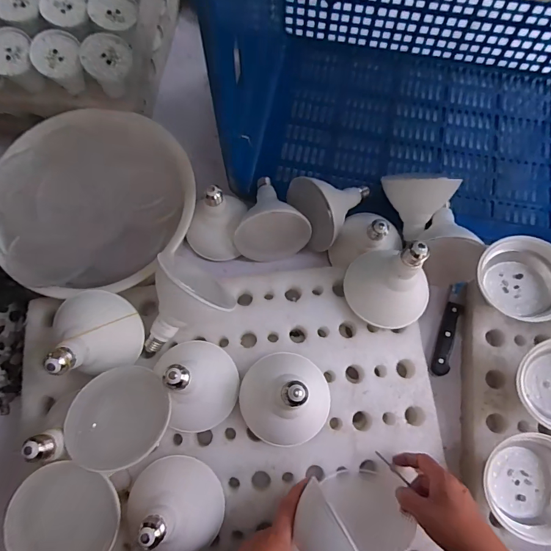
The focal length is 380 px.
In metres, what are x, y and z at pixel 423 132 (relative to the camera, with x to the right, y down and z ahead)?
(0.260, -0.250, 0.710)

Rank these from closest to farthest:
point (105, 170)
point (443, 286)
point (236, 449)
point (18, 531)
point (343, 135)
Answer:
1. point (18, 531)
2. point (236, 449)
3. point (105, 170)
4. point (443, 286)
5. point (343, 135)

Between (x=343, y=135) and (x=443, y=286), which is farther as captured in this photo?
(x=343, y=135)

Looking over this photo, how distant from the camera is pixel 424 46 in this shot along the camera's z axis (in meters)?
0.731

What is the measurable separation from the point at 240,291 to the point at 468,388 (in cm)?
36.0

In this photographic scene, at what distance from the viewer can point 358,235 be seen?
58.9cm

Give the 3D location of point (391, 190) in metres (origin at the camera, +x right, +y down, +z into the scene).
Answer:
(0.179, -0.129, 0.614)

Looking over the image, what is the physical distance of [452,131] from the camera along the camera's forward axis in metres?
0.710

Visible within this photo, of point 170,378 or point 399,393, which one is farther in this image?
point 399,393

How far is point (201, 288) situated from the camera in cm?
50.3

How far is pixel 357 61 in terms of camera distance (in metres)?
0.744

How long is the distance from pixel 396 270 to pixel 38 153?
49.1 cm

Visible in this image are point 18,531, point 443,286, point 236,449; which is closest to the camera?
point 18,531

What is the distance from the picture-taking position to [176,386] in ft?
1.264

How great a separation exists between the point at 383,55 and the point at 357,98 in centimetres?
10.0

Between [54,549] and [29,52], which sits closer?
[54,549]

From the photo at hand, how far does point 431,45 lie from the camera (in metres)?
0.728

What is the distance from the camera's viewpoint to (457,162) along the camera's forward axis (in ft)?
2.258

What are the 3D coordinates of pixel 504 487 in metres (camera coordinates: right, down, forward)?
(0.275, 0.256, 0.449)

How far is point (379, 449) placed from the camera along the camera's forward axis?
0.474 meters

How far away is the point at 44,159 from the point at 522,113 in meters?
0.785

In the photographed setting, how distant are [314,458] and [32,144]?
561 mm

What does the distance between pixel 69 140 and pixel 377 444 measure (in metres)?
0.573
